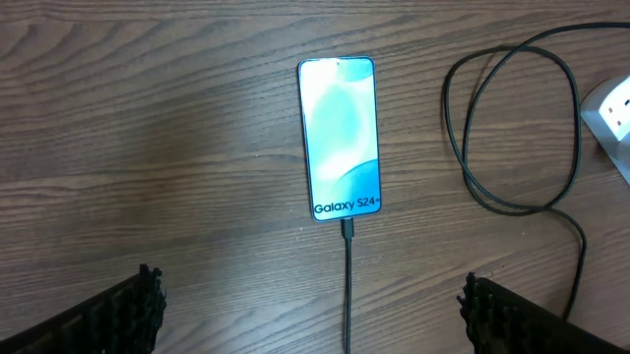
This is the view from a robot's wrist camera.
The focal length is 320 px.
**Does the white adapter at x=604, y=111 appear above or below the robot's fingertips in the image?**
above

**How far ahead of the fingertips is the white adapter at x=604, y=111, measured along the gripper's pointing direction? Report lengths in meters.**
0.294 m

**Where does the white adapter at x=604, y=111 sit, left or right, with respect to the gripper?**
right

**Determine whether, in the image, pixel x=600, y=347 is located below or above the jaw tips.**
below

